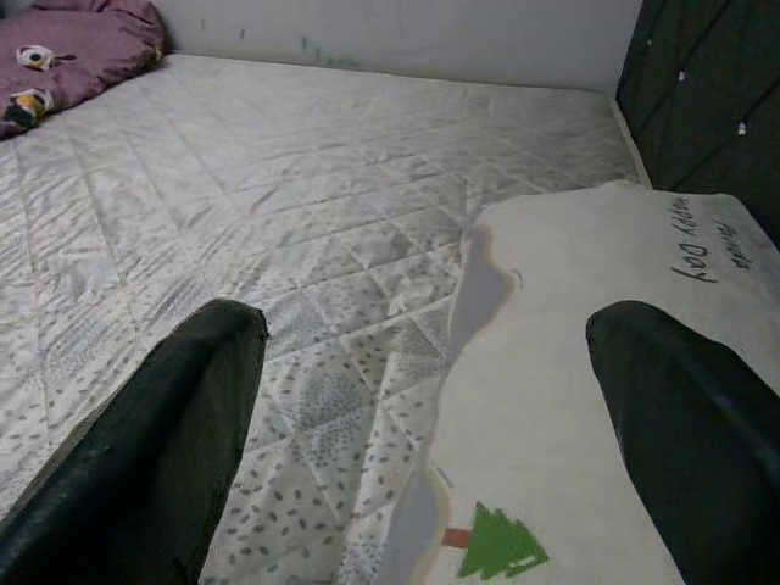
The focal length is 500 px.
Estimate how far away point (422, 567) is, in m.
0.283
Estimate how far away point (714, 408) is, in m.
0.067
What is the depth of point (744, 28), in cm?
63.2
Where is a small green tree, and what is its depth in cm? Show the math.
Position in the image: (499, 541)
Opposite edges: (468, 539), (546, 561)
Span in pixels = √((546 - 468)² + (561 - 539)²) = 81 px
Real span ≈ 4.4 cm
Depth = focal length × real span / span in pixels = 500 × 4.4 / 81 = 27.2 cm
